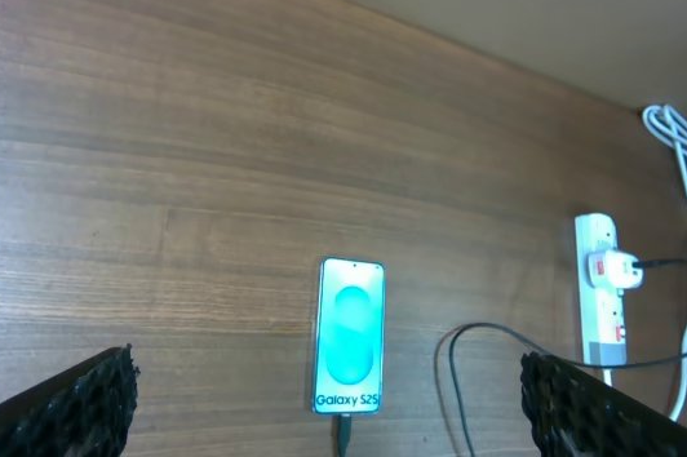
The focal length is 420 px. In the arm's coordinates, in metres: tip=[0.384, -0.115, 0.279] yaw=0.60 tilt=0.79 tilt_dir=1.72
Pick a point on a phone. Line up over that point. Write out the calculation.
Phone: at (346, 387)
Spot straight below the gripper: (196, 338)
Offset right in the picture ≈ 0.138 m
Offset up in the picture ≈ -0.044 m
Picture right, in the arm's axes = (cos(yaw), sin(yaw)) = (cos(0.60), sin(0.60)) = (0.825, 0.565)
Picture up, in the arm's axes = (-sin(yaw), cos(yaw)) = (-0.565, 0.825)
Move = offset right · picture right + offset up · picture up = 0.138 · (0.825, 0.565) + (-0.044) · (-0.565, 0.825) = (0.139, 0.042) m
New position = tip + move = (0.384, -0.115) + (0.139, 0.042) = (0.523, -0.073) m
Length of the move = √(0.139² + 0.042²) = 0.145 m
Already lined up (within 0.02 m)? 0.145 ≥ 0.02, so no
